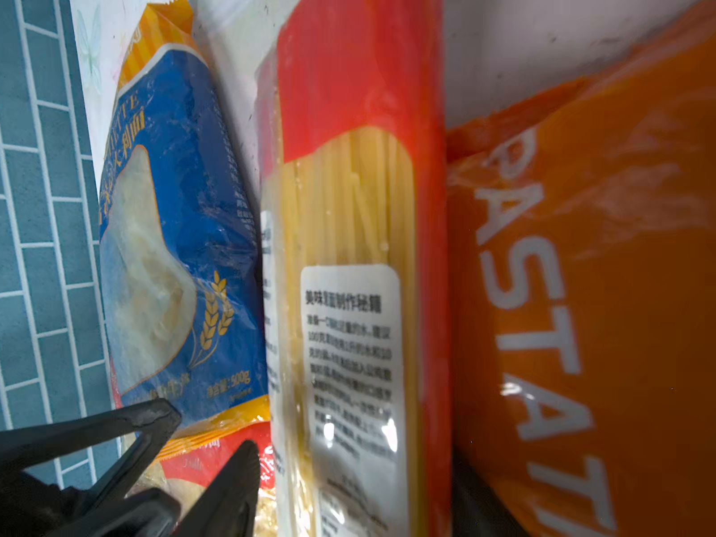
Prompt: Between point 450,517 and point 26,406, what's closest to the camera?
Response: Point 450,517

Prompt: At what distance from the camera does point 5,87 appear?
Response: 387 millimeters

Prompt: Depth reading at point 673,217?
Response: 59 millimeters

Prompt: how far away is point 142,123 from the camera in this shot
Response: 177 millimeters

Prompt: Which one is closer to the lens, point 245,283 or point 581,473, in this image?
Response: Point 581,473

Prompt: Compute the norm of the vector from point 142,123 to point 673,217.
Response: 233 millimeters

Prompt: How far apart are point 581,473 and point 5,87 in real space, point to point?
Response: 665 millimeters

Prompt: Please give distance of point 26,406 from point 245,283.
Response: 541 millimeters

